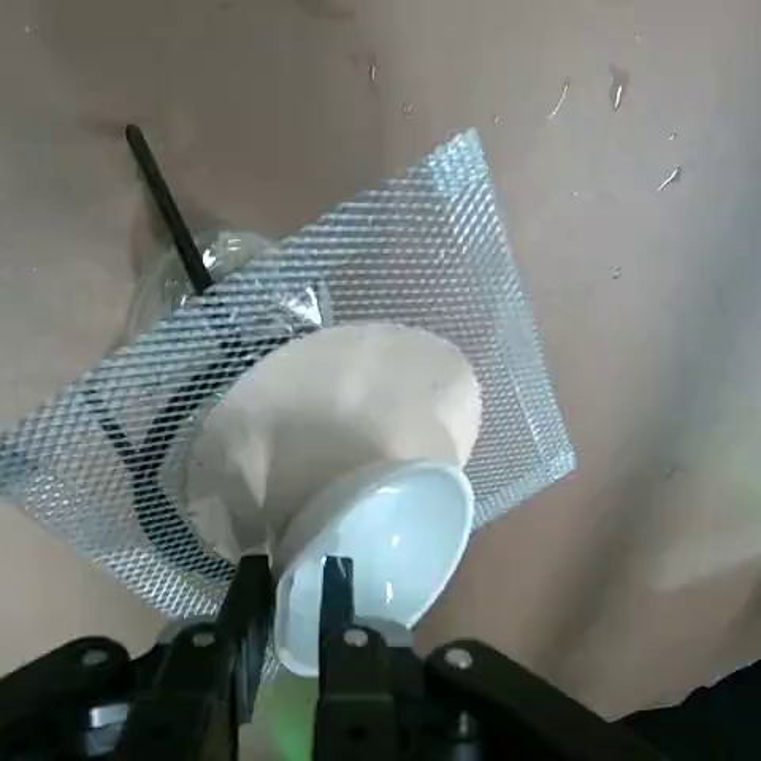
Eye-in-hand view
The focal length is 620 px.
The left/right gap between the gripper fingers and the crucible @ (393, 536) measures 1 inch to the right.
